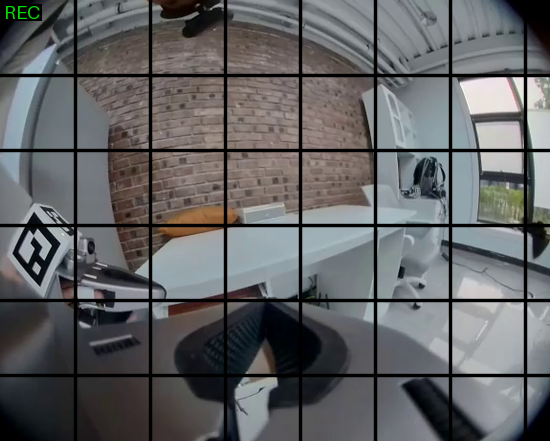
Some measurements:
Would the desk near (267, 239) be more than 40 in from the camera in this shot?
No.
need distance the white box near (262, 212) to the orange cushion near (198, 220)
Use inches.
About 12.5 in.
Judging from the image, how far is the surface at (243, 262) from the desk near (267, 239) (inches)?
It comes to 6.4 in.
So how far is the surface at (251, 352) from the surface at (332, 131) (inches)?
They're about 56.1 in apart.
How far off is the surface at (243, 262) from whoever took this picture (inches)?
Estimated at 12.3 in.
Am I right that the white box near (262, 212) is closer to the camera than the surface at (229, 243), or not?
No.
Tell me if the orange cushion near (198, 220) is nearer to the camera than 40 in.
Yes.
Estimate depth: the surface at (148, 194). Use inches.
The surface at (148, 194) sits about 24.6 in away.
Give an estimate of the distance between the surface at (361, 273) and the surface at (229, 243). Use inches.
It's about 26.0 in.
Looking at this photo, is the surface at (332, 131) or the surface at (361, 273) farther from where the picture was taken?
The surface at (332, 131) is more distant.
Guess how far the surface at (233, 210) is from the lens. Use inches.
27.1 in.
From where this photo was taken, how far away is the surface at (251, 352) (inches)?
It's 3.2 in away.
